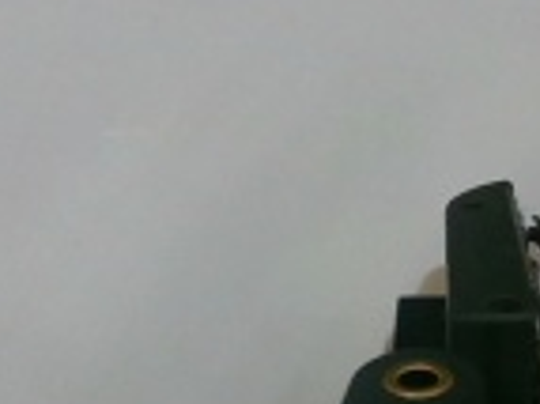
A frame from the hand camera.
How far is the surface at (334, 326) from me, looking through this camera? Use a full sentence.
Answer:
The depth at the surface at (334, 326) is 24.5 cm.
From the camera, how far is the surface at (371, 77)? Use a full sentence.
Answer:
The image puts the surface at (371, 77) at a depth of 31.8 cm.
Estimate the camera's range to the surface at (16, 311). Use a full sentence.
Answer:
From where the picture was taken, the surface at (16, 311) is about 25.0 cm away.
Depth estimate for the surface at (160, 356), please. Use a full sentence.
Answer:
The distance from the camera to the surface at (160, 356) comes out to 23.9 cm.
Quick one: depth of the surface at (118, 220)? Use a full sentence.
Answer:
The z-distance from the camera to the surface at (118, 220) is 27.1 cm.
